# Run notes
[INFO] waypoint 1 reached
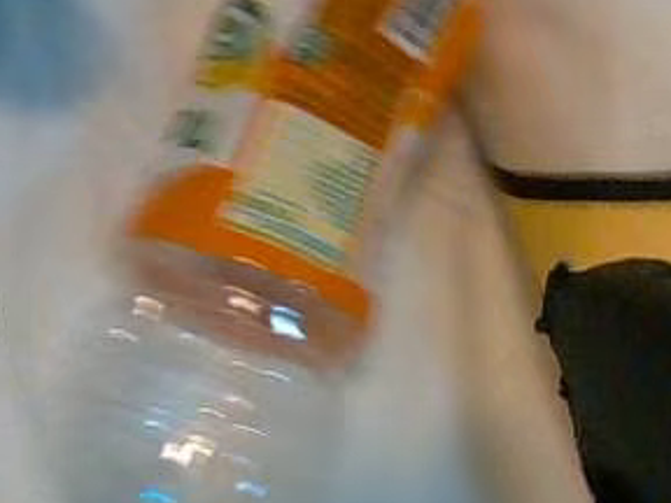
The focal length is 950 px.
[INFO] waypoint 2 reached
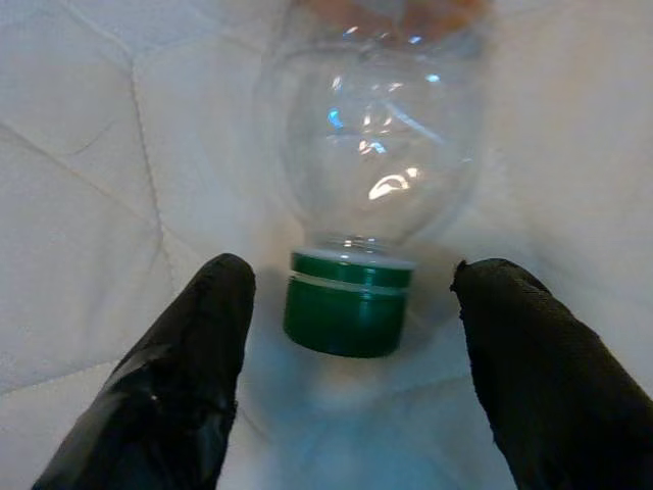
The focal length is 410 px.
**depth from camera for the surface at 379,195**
approx. 10.8 cm

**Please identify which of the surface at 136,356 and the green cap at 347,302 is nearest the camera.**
the surface at 136,356

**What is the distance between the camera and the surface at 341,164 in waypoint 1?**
approx. 17.8 cm

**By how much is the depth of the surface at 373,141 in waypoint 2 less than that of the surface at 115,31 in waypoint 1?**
11.2 cm

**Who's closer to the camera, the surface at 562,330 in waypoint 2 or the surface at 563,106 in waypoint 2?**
the surface at 562,330 in waypoint 2

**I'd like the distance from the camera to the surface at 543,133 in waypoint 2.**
approx. 11.3 cm

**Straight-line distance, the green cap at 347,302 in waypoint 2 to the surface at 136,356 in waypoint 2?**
approx. 4.4 cm

